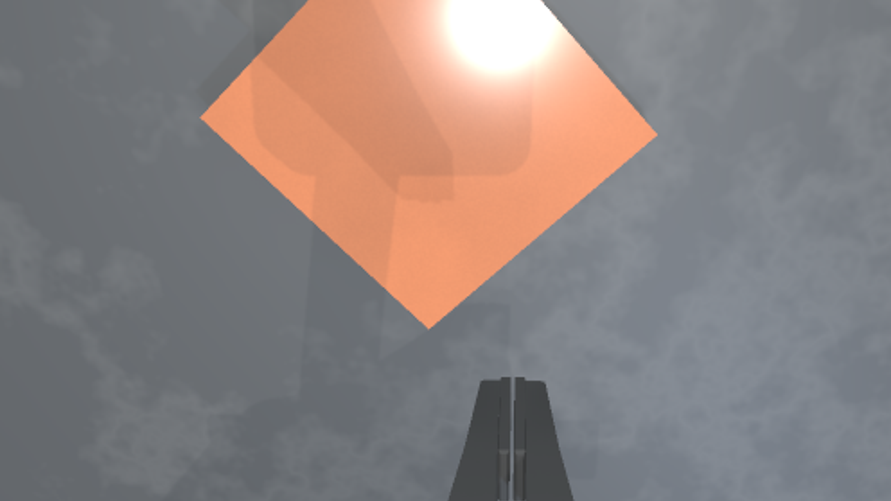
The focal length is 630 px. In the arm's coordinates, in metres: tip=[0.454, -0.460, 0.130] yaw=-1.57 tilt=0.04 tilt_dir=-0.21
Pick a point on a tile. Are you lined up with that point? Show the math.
Tile: at (428, 108)
Where the gripper would land: (512, 285)
Error right in the picture ~ -0.020 m
Error up in the picture ~ 0.049 m
Picture right, in the arm's axes = (cos(yaw), sin(yaw)) = (cos(-1.57), sin(-1.57)) = (0.001, -1.000)
Picture up, in the arm's axes = (-sin(yaw), cos(yaw)) = (1.000, 0.001)
Move = error right * picture right + error up * picture up = -0.020 * (0.001, -1.000) + 0.049 * (1.000, 0.001) = (0.049, 0.020) m
Goal = tip + move = (0.454, -0.460) + (0.049, 0.020) = (0.503, -0.440) m
Distance to move = sqrt(0.049**2 + 0.020**2) = 0.053 m
Lined up (within 0.02 m)? 0.053 >= 0.02, so no
